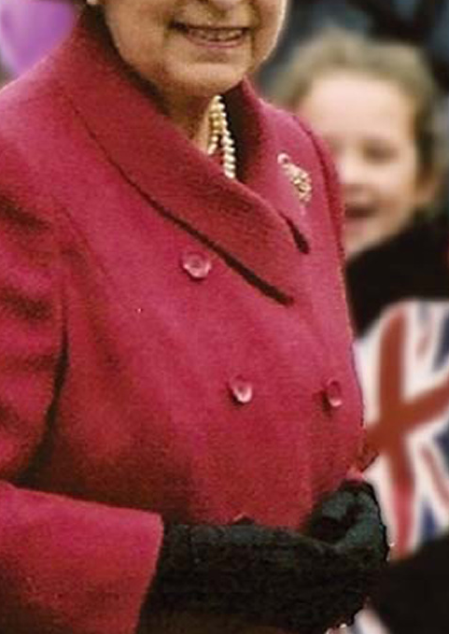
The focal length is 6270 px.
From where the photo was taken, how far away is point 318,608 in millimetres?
5645

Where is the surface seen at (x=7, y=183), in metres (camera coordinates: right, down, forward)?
(-0.19, -0.12, 5.51)

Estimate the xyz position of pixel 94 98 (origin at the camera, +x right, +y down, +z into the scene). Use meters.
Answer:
(-0.12, -0.20, 5.72)

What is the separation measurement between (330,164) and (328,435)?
567 mm

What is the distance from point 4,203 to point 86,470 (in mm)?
255

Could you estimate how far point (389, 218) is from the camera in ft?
33.5

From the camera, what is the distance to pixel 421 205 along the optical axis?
10.2 m

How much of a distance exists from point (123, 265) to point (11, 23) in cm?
467

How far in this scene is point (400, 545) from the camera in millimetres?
10181

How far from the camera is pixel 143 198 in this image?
18.7 ft

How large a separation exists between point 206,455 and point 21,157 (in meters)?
0.31

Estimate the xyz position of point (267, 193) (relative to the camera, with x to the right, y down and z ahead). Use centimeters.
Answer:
(4, -12, 595)

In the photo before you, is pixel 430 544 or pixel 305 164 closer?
pixel 305 164

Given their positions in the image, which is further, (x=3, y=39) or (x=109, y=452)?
(x=3, y=39)

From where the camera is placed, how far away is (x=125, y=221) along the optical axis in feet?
18.5

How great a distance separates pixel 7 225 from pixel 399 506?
4723 millimetres

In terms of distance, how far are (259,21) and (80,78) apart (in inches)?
7.3

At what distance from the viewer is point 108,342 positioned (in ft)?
18.1

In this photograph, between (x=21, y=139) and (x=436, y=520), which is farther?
(x=436, y=520)

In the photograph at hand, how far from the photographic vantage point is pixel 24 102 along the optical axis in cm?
568

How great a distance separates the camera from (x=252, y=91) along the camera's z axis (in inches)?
240
